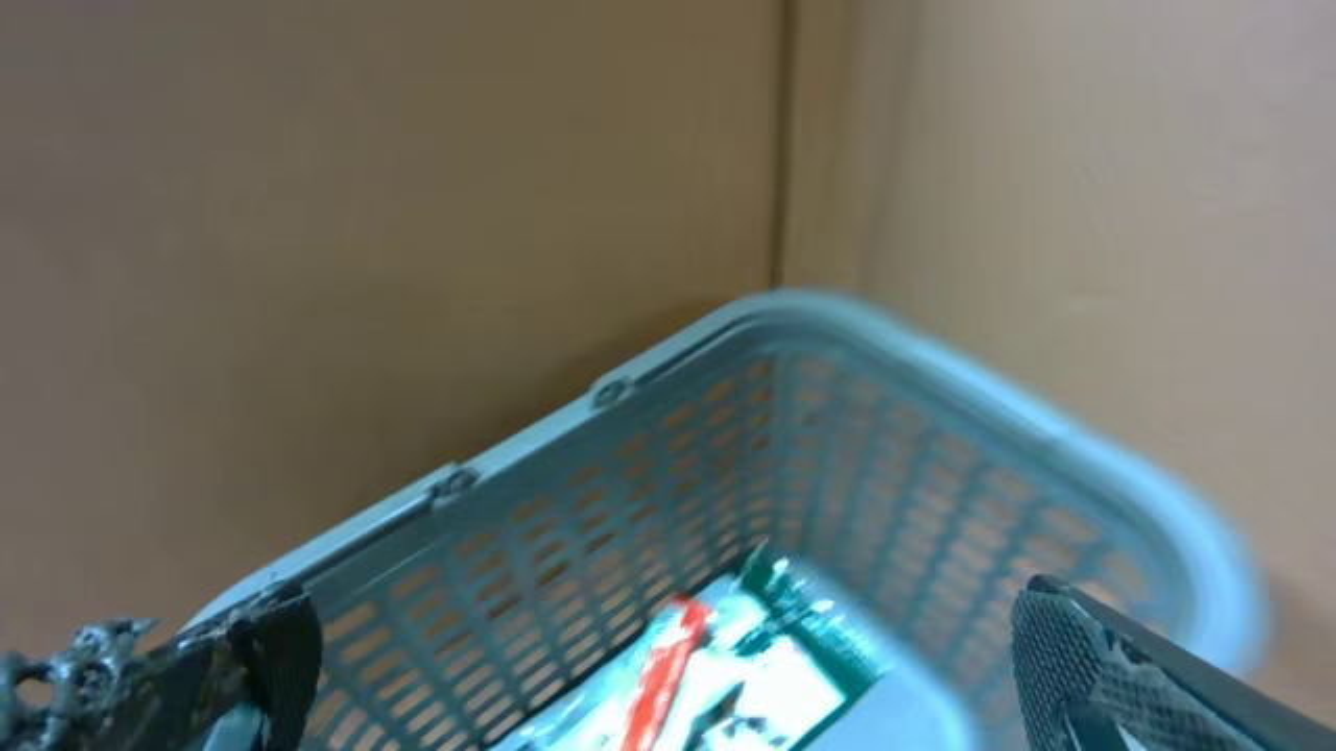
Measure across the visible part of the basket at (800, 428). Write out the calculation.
Actual size ≈ 41.0 cm
Edges: (345, 521), (1217, 518)
Size in the image = √((1217 − 345)² + (521 − 518)²) = 872 px
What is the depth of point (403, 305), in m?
0.401
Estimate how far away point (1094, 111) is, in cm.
40.6
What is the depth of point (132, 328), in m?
0.324
